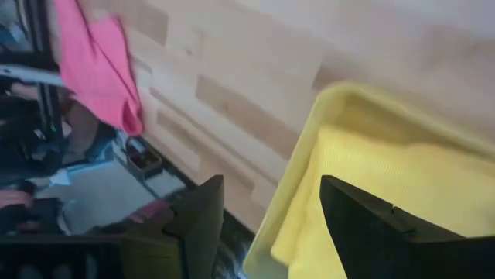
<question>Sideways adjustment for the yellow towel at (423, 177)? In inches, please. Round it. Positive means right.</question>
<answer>5</answer>
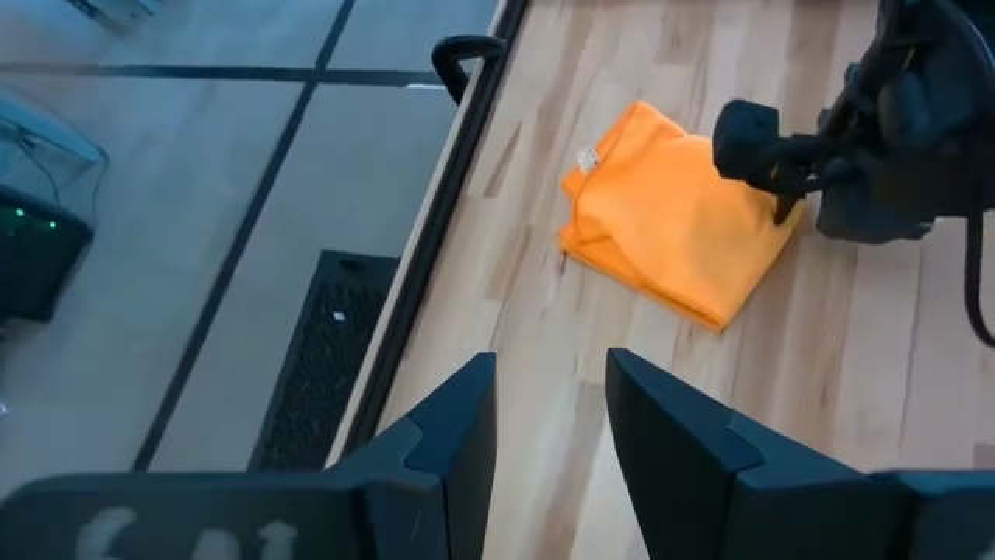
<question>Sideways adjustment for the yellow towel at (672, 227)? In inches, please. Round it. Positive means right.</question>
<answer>6</answer>
